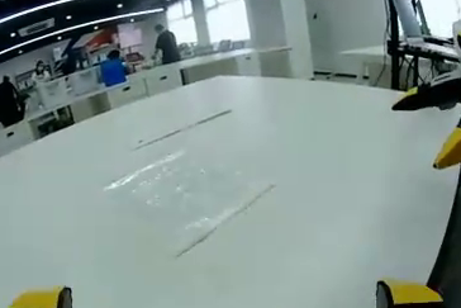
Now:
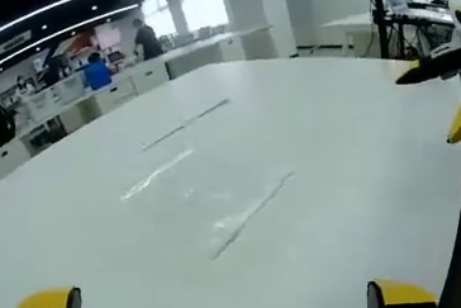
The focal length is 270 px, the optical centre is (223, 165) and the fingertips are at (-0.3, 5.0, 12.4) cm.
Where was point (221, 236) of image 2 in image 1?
[193, 235]
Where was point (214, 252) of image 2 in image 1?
[183, 249]
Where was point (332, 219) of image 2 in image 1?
[307, 232]
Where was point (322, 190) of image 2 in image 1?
[302, 203]
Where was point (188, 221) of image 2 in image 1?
[165, 217]
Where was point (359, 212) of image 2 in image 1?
[336, 228]
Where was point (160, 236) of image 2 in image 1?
[136, 228]
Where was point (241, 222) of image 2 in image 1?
[215, 224]
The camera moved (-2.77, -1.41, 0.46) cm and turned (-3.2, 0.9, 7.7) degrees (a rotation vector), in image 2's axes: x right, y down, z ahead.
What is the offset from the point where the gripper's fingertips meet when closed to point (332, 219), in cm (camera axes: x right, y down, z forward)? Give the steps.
Same point in image 1: (307, 232)
Lens distortion: too large to triangulate
Estimated depth ≈ 27.4 cm
Right of the camera ≈ 12.0 cm
Down from the camera ≈ 6.0 cm
Offset = (right, down, depth) − fingertips = (12.0, 6.0, 27.4) − (-0.3, 5.0, 12.4) = (12.3, 1.0, 15.0) cm
If I closed now, would that point be between the fingertips? no
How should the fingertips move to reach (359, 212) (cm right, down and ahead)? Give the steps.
Same point in image 1: (336, 228)
Lens distortion: too large to triangulate
Estimated depth ≈ 26.9 cm
Right of the camera ≈ 15.1 cm
Down from the camera ≈ 5.2 cm
Offset = (right, down, depth) − fingertips = (15.1, 5.2, 26.9) − (-0.3, 5.0, 12.4) = (15.4, 0.2, 14.5) cm
If I closed now, would that point be between the fingertips? no
